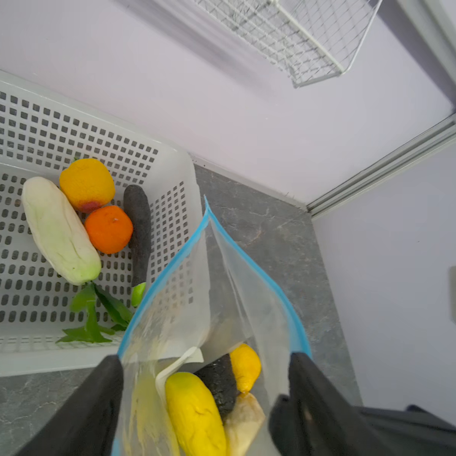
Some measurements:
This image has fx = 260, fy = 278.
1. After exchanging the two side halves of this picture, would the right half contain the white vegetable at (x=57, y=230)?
Yes.
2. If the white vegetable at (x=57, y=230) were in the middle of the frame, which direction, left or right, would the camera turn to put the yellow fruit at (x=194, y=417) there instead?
Right.
